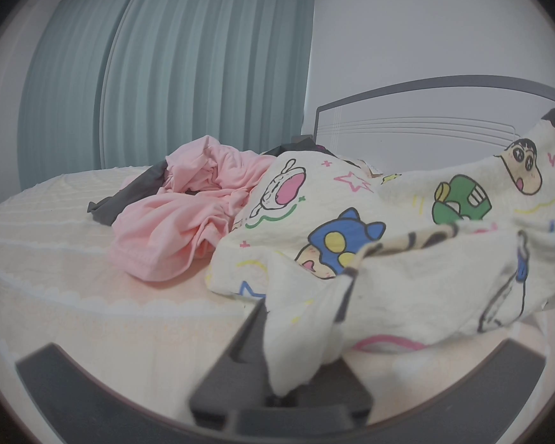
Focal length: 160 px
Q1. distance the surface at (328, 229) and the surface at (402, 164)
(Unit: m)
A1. 0.639 metres

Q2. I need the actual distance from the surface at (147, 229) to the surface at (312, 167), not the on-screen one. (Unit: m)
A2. 0.152 metres

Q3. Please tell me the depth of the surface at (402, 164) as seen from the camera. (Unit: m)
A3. 0.501 metres

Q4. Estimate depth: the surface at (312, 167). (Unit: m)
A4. 0.116 metres

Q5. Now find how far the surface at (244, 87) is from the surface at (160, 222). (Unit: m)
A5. 1.415 metres

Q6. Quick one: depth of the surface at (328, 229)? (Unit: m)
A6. 0.092 metres

